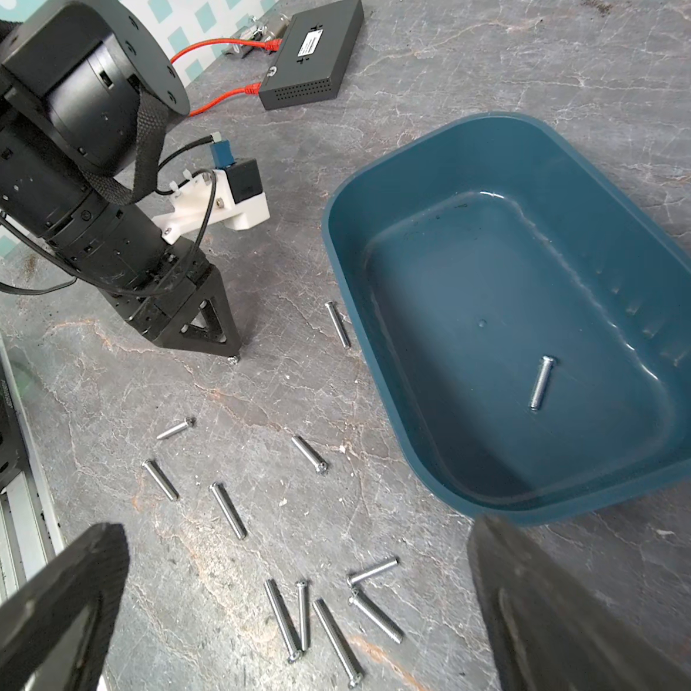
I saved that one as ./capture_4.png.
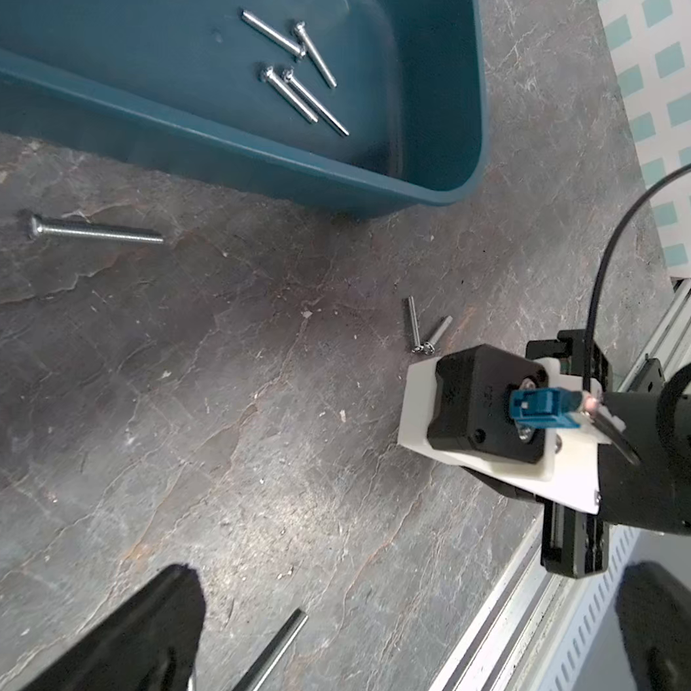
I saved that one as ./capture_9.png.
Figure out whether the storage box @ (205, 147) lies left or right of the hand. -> Left.
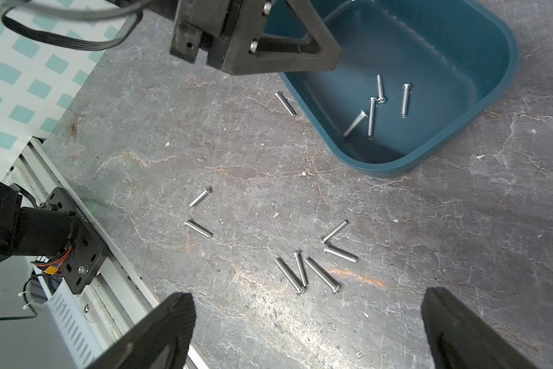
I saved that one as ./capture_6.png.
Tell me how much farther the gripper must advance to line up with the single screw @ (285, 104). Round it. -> Around 27 centimeters.
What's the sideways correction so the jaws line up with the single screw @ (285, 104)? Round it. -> 3 centimeters to the left.
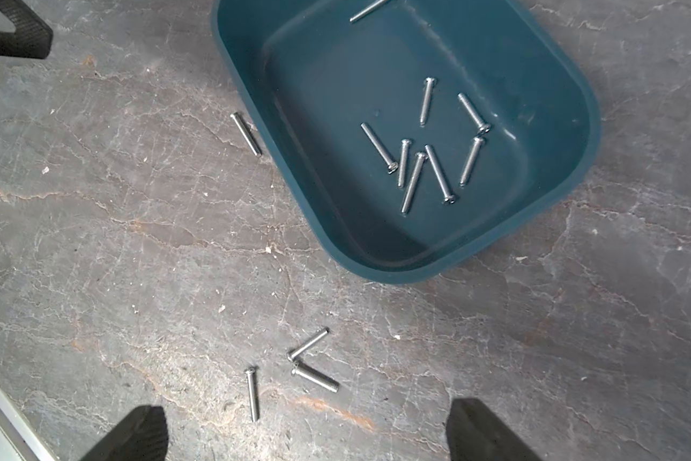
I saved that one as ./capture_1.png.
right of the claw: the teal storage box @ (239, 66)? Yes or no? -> No.
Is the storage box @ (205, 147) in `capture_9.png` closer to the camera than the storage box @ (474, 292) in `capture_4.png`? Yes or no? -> Yes.
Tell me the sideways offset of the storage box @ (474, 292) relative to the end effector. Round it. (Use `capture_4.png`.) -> 13 centimeters to the right.
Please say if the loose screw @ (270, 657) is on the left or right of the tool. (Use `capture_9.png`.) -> Left.
